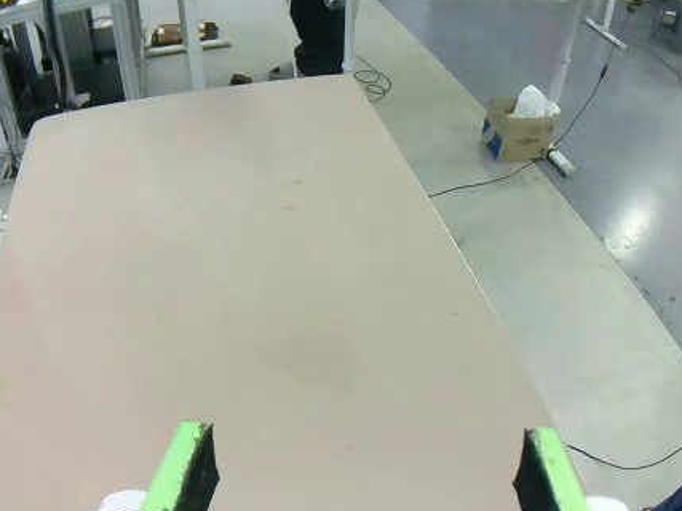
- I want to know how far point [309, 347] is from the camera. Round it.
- I'd estimate 61 centimetres.
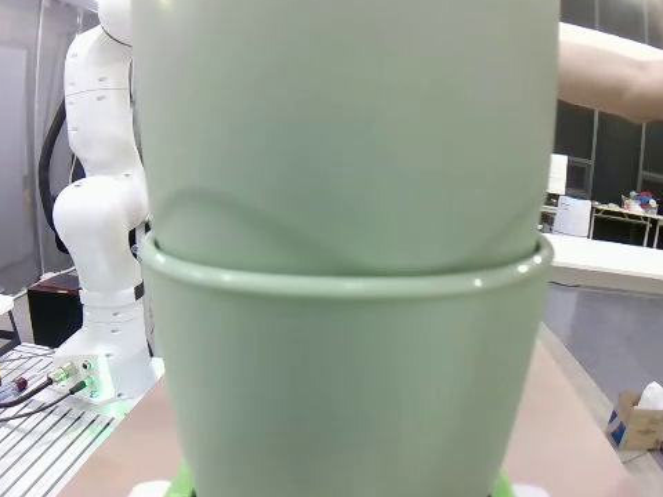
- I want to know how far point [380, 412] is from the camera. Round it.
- I'd estimate 7 centimetres.
